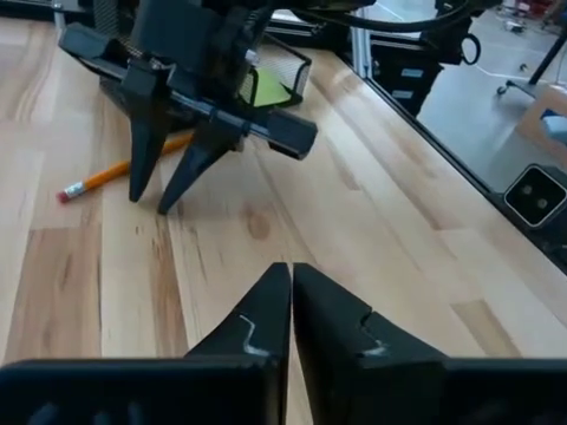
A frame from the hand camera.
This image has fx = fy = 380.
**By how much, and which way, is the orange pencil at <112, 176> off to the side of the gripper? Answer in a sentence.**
The side offset from the fingertips to the orange pencil at <112, 176> works out to 12.7 centimeters to the left.

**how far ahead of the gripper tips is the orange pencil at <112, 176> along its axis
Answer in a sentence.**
Ignoring sideways offset, the orange pencil at <112, 176> is ahead of the fingertips along the gripper's axis by 19.1 centimeters.

